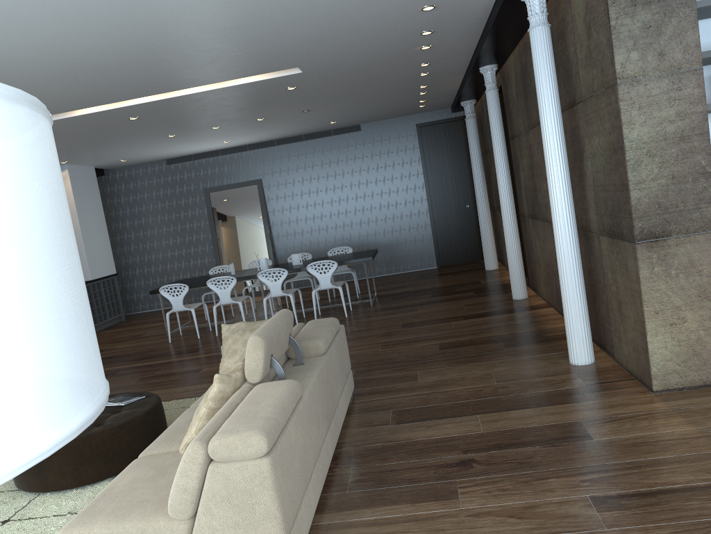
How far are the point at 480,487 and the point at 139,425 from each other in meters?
2.36

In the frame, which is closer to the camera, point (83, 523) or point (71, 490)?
point (83, 523)

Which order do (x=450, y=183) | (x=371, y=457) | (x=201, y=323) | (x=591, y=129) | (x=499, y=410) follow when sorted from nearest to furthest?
(x=371, y=457) → (x=499, y=410) → (x=591, y=129) → (x=201, y=323) → (x=450, y=183)

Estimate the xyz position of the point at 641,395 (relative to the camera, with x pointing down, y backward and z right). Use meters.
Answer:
(0.84, -4.02, 1.87)

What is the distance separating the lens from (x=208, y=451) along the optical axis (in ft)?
8.31

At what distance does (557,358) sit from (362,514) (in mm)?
2644

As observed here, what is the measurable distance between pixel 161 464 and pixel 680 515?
2.44 metres

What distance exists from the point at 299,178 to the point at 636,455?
9.72 m

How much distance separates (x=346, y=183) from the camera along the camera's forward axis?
12116 millimetres

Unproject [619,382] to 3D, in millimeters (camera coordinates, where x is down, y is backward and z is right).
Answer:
(810, -4338, 1861)

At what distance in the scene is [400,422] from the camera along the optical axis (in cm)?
426

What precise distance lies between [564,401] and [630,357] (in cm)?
66

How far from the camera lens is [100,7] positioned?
3844mm

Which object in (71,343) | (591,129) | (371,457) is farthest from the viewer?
(591,129)

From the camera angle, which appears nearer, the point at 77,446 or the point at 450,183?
the point at 77,446

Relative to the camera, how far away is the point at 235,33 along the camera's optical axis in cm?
484

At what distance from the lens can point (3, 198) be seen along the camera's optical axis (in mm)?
590

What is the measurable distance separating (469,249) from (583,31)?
7.94 m

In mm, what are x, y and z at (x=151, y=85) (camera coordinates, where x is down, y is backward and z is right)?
(-1788, -6064, -2007)

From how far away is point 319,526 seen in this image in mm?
3052

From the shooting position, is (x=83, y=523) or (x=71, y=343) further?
(x=83, y=523)

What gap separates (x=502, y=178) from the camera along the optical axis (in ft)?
25.0

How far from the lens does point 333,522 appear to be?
3069 mm
